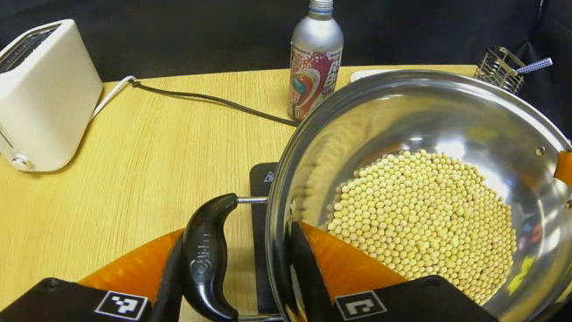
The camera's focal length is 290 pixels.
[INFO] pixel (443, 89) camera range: 19.8 cm
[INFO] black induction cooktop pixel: (262, 283)
